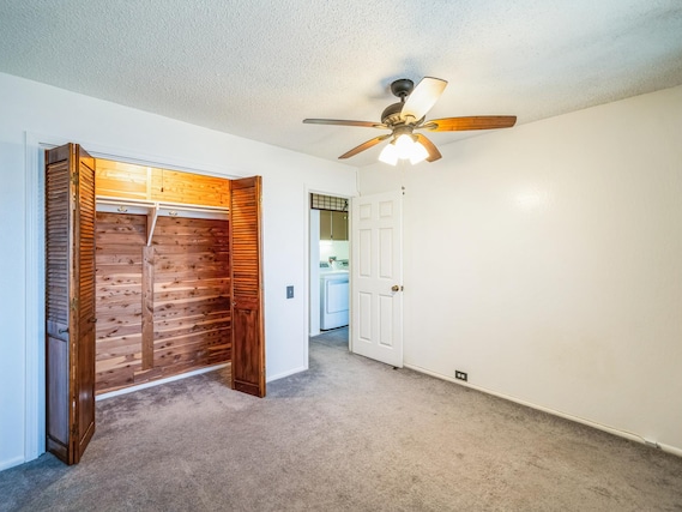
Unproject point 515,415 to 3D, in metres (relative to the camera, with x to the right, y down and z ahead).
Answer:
(1.46, 1.33, 2.63)

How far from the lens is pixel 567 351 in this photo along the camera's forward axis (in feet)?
8.39

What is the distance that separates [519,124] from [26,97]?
3687mm

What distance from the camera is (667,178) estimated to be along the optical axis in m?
2.12

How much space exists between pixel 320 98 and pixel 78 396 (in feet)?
8.48

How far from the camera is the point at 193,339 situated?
3.67 metres

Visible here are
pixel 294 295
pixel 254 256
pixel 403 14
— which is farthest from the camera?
pixel 294 295

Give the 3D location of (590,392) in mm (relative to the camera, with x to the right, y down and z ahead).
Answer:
(1947, 1067, 2441)

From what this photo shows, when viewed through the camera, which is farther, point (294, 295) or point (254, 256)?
point (294, 295)

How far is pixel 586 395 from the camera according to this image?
2459 millimetres

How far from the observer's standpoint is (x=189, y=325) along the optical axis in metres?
3.65

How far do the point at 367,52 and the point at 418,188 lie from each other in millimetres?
1985

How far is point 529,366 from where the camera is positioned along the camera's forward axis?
9.09 ft

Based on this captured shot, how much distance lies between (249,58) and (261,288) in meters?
1.86

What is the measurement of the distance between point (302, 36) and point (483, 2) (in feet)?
2.90

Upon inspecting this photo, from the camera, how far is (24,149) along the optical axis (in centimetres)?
212

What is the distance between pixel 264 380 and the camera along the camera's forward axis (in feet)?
9.78

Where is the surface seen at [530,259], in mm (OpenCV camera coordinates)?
(1663, 32, 2756)

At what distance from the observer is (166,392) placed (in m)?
3.16

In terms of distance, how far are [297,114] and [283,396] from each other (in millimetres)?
2525

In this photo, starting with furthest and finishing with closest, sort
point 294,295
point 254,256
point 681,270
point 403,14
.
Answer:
1. point 294,295
2. point 254,256
3. point 681,270
4. point 403,14

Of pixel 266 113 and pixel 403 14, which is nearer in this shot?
pixel 403 14

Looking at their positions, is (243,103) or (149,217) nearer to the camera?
(243,103)
